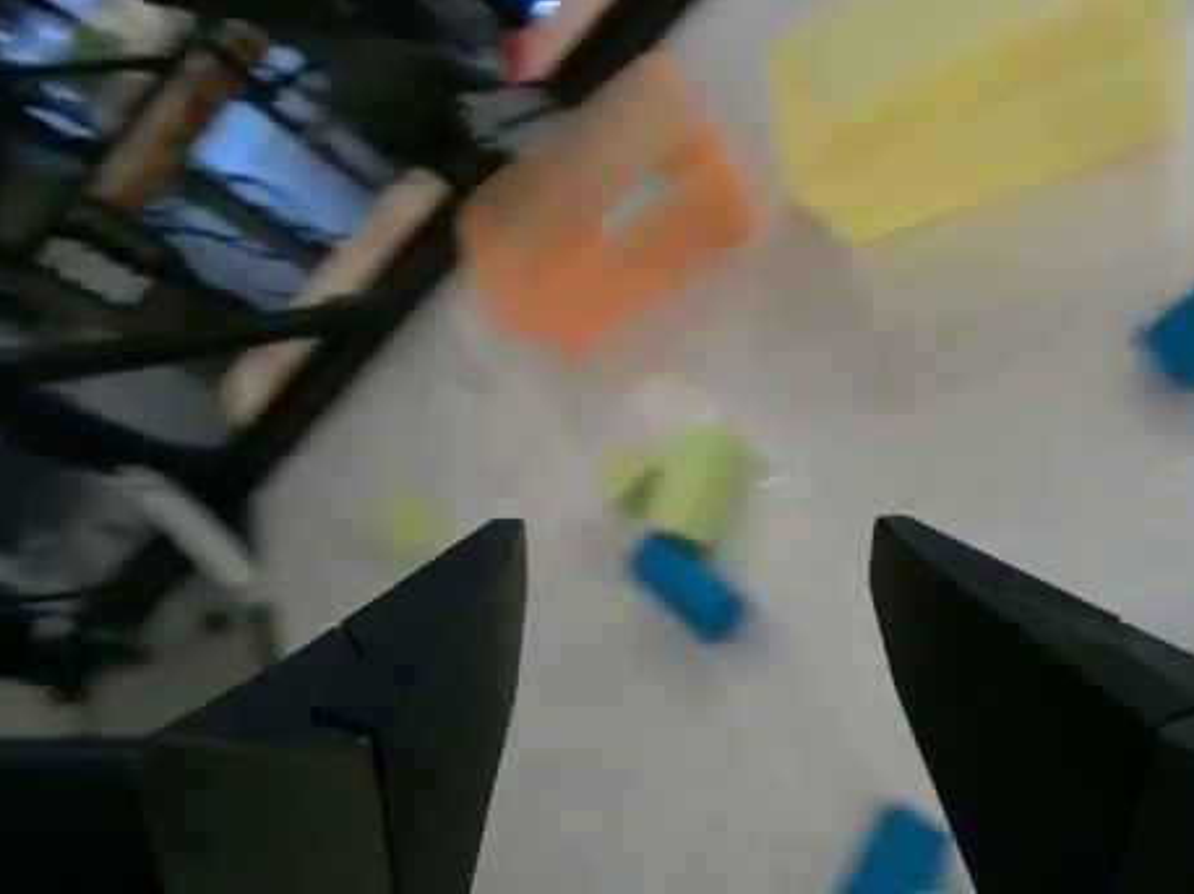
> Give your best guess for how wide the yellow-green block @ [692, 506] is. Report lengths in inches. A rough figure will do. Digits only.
2
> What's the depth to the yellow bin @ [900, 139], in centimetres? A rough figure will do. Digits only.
41
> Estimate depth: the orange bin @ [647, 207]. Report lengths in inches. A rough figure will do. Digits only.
20
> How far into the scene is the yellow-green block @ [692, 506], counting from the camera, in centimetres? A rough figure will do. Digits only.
44
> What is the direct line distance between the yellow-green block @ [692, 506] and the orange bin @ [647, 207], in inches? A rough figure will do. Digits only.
7
